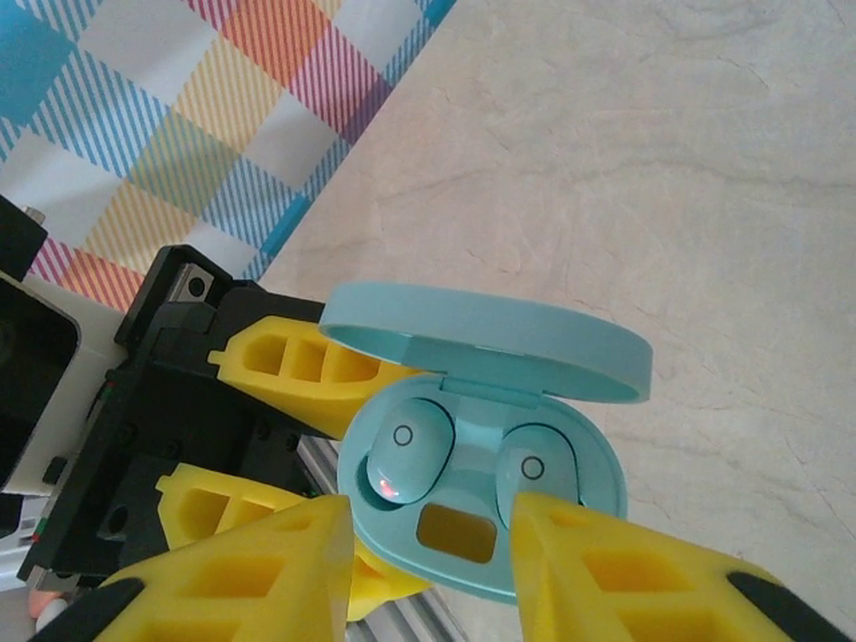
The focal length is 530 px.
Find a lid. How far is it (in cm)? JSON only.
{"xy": [539, 348], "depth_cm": 7.5}
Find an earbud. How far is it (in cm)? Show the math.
Pixel: (415, 440)
Edge pixels: (386, 499), (434, 404)
Apparent size = √((434 - 386)² + (499 - 404)²) = 106 px
Real size ≈ 2.1 cm
Depth = focal length × real size / apparent size = 530 × 2.1 / 106 = 10.5 cm
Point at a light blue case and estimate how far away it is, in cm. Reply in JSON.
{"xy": [503, 368], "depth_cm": 11.0}
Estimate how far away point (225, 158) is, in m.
0.577
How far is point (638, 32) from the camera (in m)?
0.427
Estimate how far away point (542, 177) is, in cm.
43.6
